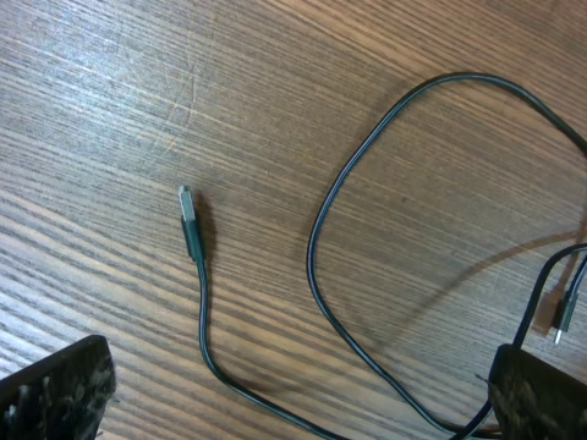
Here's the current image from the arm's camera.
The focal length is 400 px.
Q: Camera-to-point at <570, 363> range (centimetres)? Return JSON.
A: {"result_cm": 20.4}
Q: At what distance from the camera does the point at <503, 64> appear (centimetres)? Return JSON.
A: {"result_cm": 18.8}
Q: distance camera the point at <533, 286>
(in centimetres) Return JSON.
A: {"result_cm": 19.8}
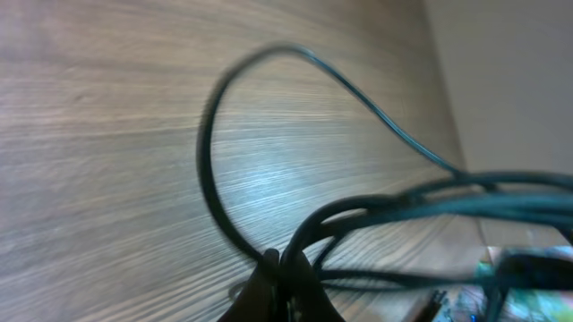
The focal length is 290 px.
Q: Camera-to-point at <270, 67> range (centimetres)? Return JSON.
A: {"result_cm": 35.2}
Q: At what distance from the camera does the point at <393, 25> appear (centimetres)? Return JSON.
A: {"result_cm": 64.5}
Q: distance camera the point at <200, 257>
(in centimetres) Return JSON.
A: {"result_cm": 24.8}
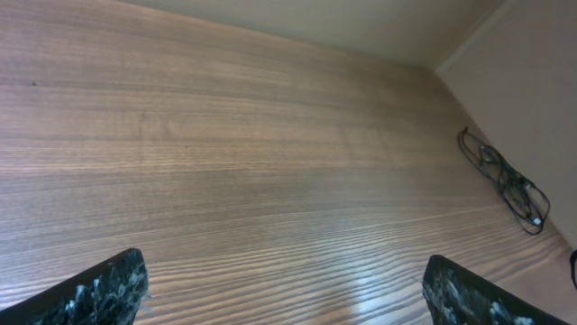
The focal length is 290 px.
Q: Camera-to-point at <111, 167> range (centimetres)? Return JSON.
A: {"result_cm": 36.3}
Q: At what distance from the camera does the point at <84, 185> appear (centimetres)? Return JSON.
A: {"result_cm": 33.8}
Q: distance camera the point at <555, 169>
(in centimetres) Return JSON.
A: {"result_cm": 75.9}
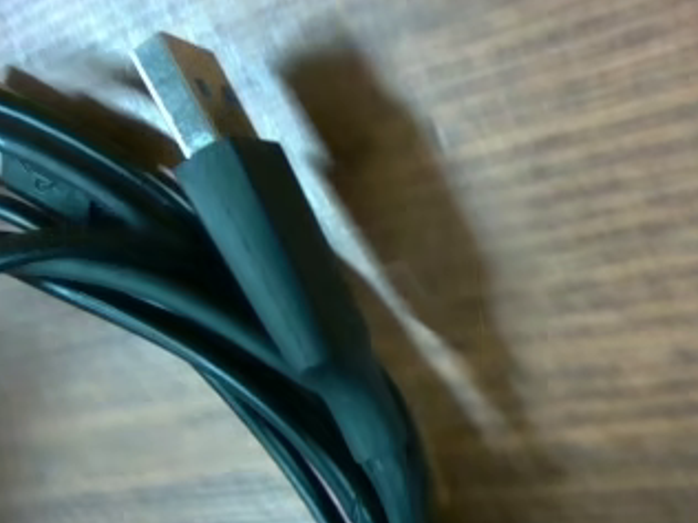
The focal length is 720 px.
Q: Camera-to-point at <681, 49> range (centimetres)? Return JSON.
A: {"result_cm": 7.4}
Q: At what distance from the camera does the point at <146, 391> appear (centimetres)? Return JSON.
A: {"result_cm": 11.2}
Q: distance camera the point at <480, 314>
(in centimetres) Return JSON.
A: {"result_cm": 8.8}
